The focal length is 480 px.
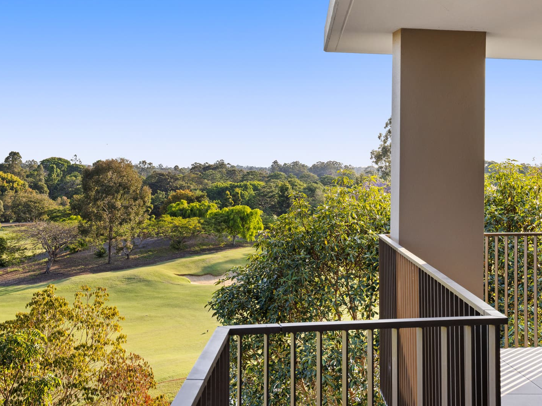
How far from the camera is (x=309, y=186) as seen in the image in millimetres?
19878

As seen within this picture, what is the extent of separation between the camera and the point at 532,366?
341 cm

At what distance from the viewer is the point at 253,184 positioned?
2227cm

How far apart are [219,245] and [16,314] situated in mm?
14799

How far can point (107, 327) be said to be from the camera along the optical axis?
7587mm

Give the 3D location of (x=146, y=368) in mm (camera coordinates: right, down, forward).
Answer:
(-2015, 2670, 7721)

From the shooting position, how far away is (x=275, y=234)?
5.60m

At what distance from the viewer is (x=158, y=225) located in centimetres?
2159

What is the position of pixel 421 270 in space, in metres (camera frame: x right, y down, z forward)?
(0.80, 0.36, 2.61)

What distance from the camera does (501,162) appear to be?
6548 mm

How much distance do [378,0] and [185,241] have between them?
1972 cm

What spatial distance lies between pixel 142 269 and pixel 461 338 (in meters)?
20.2

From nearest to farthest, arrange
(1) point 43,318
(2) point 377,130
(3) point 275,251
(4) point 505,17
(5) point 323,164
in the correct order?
1. (4) point 505,17
2. (3) point 275,251
3. (1) point 43,318
4. (2) point 377,130
5. (5) point 323,164

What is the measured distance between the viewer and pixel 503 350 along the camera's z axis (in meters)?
3.86

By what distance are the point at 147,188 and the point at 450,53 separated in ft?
62.4

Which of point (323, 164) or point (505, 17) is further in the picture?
point (323, 164)

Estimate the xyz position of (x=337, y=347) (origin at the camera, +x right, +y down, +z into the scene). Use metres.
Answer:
(0.70, 1.55, 5.18)

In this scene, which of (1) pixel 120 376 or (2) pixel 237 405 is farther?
(1) pixel 120 376

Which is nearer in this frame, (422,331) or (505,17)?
(422,331)

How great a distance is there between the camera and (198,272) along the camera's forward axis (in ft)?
67.7

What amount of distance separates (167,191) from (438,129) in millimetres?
20592

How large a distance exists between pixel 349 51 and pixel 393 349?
10.4 ft

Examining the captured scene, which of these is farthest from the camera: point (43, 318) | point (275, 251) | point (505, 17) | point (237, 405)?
point (43, 318)
